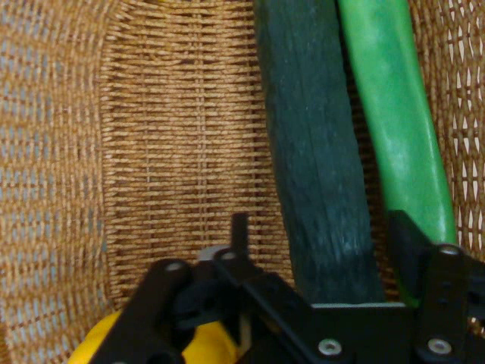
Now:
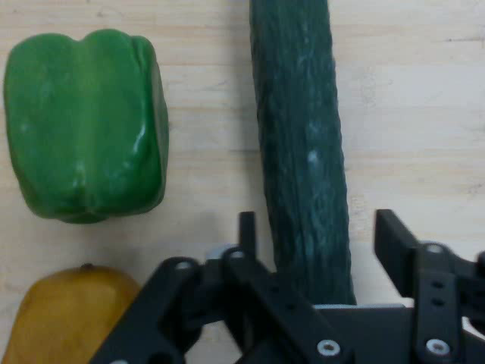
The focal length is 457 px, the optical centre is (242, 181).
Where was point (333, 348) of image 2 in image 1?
on the gripper
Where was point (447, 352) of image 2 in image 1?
on the gripper
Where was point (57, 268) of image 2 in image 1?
out of view
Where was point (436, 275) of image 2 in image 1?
on the gripper
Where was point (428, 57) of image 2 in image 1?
out of view
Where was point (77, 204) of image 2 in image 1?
out of view
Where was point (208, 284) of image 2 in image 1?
moved
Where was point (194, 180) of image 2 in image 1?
out of view
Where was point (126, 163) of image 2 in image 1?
out of view
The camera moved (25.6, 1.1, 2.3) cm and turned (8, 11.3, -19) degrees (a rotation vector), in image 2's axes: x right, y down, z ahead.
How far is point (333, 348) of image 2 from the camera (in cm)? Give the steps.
Same point in image 1: it moves with the camera, so can't triangulate
Estimated depth ≈ 9.5 cm
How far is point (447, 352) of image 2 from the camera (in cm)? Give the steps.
Same point in image 1: it moves with the camera, so can't triangulate
Estimated depth ≈ 9.1 cm
